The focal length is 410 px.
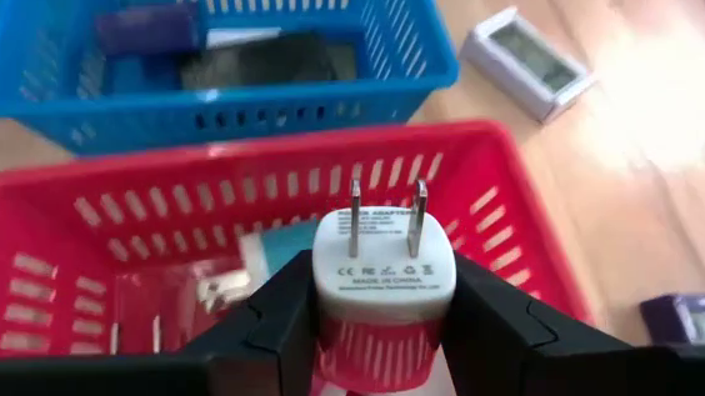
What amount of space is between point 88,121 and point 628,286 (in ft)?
0.721

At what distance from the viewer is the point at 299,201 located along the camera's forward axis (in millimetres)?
142

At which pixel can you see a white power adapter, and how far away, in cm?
(383,274), 8.5 cm

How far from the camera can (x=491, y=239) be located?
0.456 ft

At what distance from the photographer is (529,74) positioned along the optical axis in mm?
211

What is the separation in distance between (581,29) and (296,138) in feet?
0.712

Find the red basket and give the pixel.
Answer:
(59, 230)

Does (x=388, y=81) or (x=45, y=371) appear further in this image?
(x=388, y=81)

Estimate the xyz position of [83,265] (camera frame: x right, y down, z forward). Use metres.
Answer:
(-0.089, 0.022, 0.132)

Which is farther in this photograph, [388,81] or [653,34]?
[653,34]

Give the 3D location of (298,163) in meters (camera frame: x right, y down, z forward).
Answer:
(-0.017, -0.011, 0.127)

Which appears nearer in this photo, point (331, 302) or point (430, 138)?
point (331, 302)

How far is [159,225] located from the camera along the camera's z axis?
0.135 m

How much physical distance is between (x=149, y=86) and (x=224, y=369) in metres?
0.187

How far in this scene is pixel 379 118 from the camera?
15.5 cm

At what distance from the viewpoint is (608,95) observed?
22.7 centimetres

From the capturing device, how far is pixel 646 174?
207mm

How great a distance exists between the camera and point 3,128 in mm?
175

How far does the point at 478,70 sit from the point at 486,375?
0.186m
